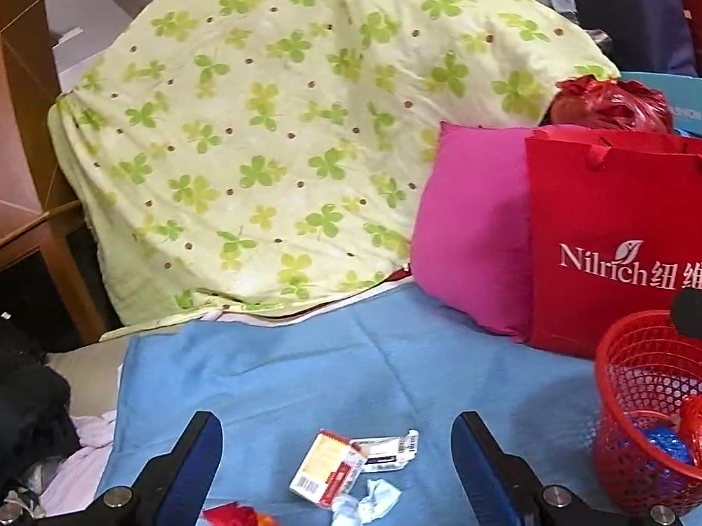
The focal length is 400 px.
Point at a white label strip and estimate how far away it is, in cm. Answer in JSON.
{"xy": [390, 447], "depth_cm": 45.1}
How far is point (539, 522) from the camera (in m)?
0.07
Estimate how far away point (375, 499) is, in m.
0.40
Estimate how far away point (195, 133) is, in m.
0.98
